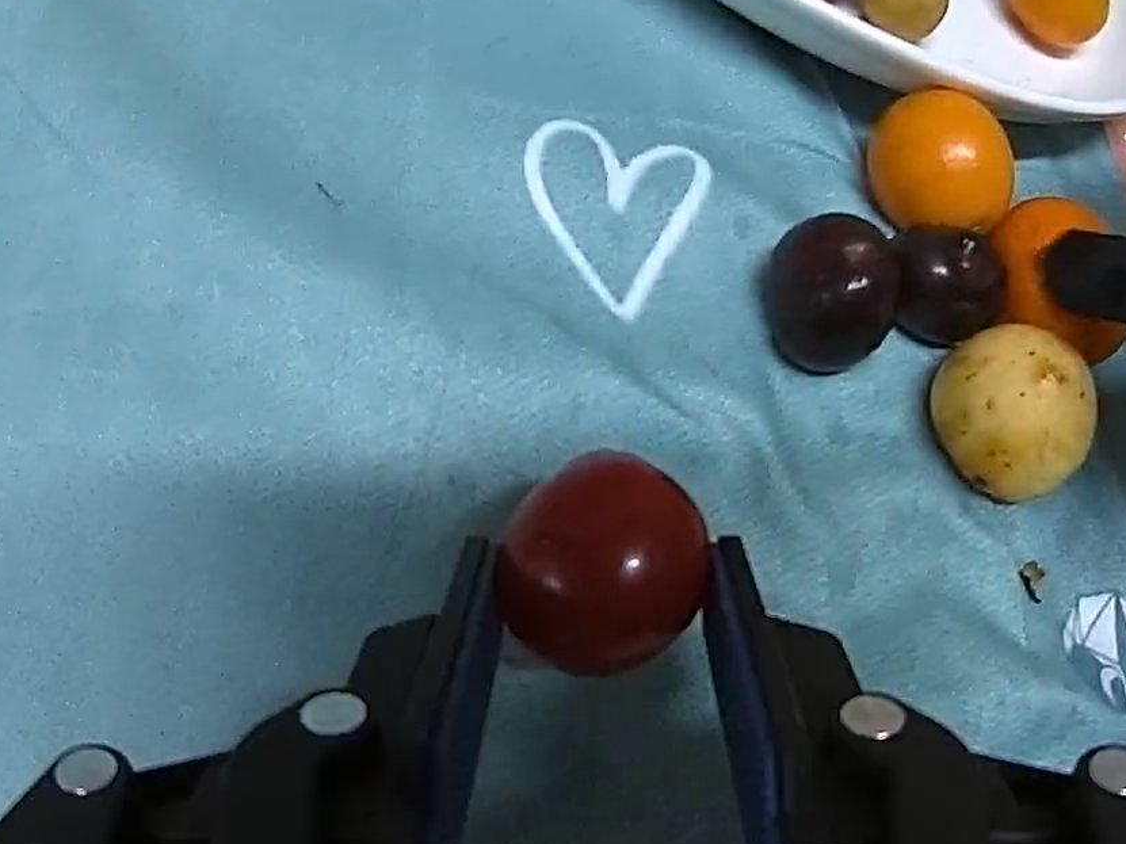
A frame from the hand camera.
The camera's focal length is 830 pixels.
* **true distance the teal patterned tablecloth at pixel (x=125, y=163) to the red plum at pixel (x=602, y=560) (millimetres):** 135
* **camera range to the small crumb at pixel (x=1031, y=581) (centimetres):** 16.4
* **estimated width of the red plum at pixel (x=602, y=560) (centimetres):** 3.2
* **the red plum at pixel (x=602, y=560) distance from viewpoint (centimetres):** 10.8
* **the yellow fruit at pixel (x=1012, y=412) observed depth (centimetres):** 15.6
